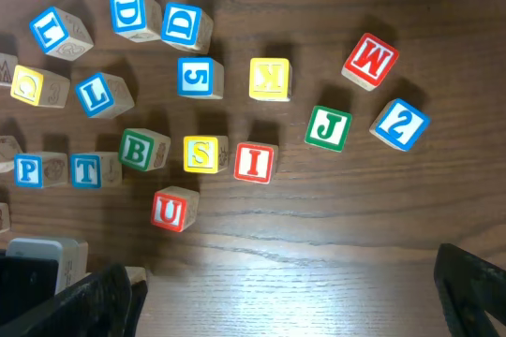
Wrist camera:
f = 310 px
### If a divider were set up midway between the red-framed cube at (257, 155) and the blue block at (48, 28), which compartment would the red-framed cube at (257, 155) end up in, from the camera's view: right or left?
right

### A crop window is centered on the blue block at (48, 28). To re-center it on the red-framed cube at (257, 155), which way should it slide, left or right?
right

